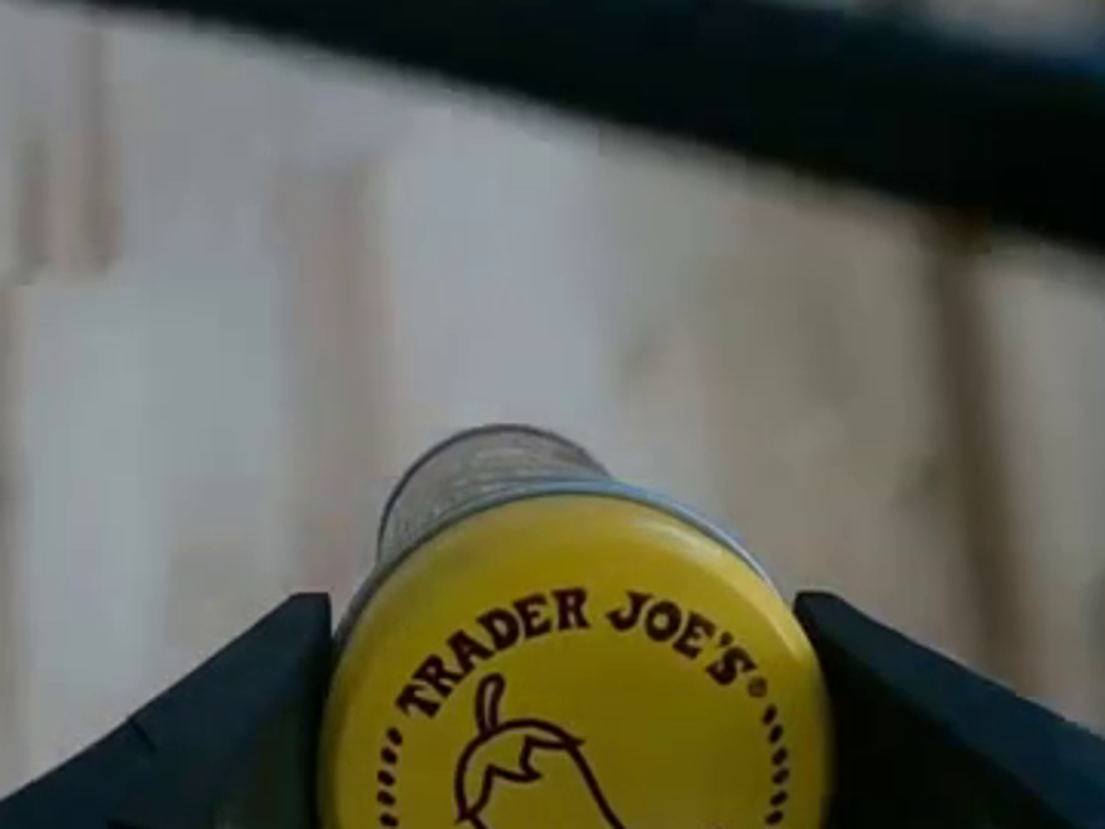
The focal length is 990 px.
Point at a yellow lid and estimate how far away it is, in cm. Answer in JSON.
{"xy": [578, 723], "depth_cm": 8.6}
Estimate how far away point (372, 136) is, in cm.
30.9
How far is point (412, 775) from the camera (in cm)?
8.6
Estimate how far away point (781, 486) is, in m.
0.313
